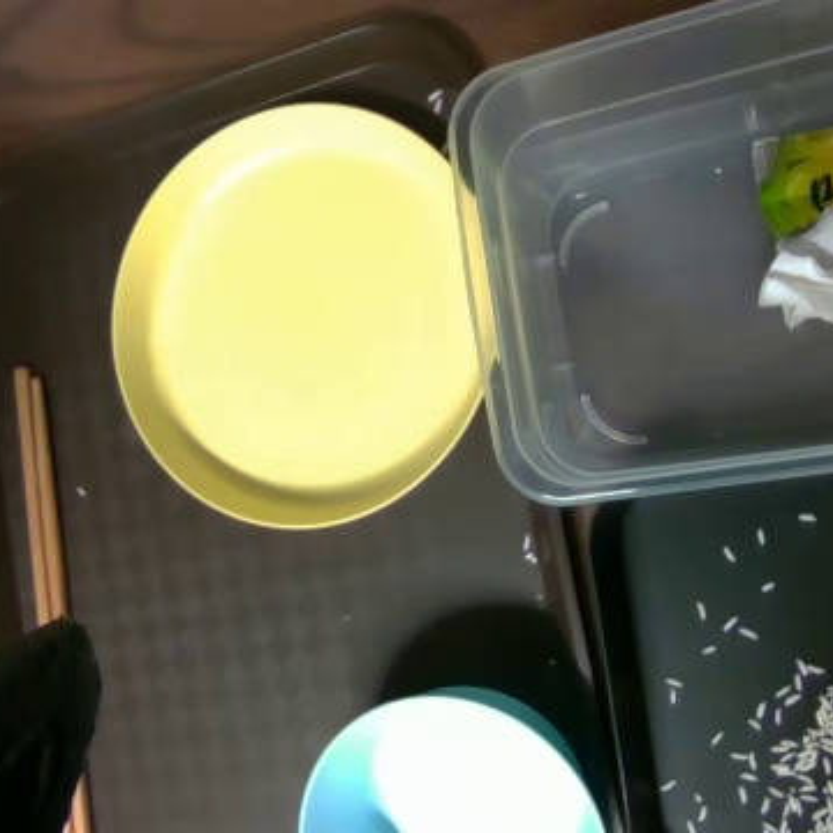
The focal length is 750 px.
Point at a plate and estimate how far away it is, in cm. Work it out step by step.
Position in the image: (292, 338)
Edge pixels: (261, 111), (318, 526)
Size in pixels = √((318 − 261)² + (526 − 111)²) = 419 px
Real size ≈ 18.9 cm
Distance from the camera = focal length × real size / size in pixels = 750 × 18.9 / 419 = 33.8 cm
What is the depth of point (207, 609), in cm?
35.7
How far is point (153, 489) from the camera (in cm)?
36.7
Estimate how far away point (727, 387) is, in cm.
29.5
